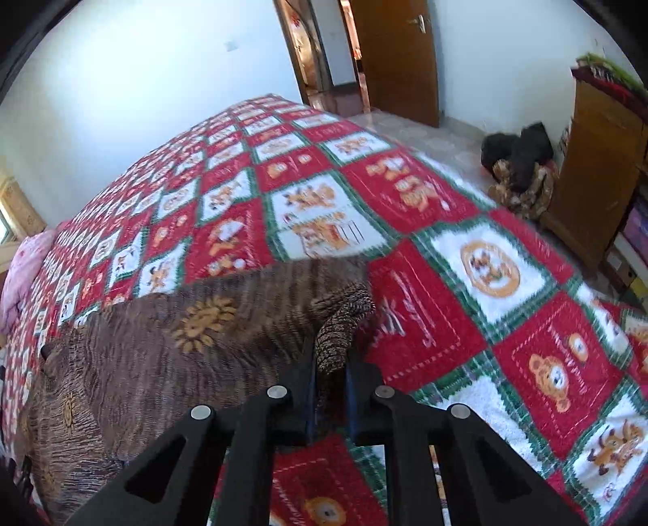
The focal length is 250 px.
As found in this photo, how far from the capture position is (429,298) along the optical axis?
14.8 centimetres

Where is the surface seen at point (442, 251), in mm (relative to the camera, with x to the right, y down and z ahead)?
(84, -20, 168)

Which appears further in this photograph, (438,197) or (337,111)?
(337,111)

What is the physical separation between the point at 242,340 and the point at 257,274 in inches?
2.43

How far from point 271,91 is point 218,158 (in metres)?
1.816

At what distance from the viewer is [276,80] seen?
5.131ft

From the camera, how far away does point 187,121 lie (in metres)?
1.481

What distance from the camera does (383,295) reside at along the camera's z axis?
15.7 cm

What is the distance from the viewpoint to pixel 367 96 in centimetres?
284.8

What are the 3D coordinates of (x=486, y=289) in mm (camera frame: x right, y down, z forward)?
(107, 7, 143)

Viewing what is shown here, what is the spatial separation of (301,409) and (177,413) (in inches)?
4.91

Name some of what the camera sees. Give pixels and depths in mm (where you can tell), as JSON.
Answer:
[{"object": "sweater", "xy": [162, 356], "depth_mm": 163}, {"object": "wooden cabinet", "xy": [600, 162]}, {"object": "bedspread", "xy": [446, 251], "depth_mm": 167}]

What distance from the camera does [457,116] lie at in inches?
56.51

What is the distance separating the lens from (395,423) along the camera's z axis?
6.2 centimetres

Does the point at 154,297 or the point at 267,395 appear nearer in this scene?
the point at 267,395

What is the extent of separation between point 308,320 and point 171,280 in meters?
0.172

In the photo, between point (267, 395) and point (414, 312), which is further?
point (414, 312)

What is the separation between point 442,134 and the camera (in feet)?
5.175
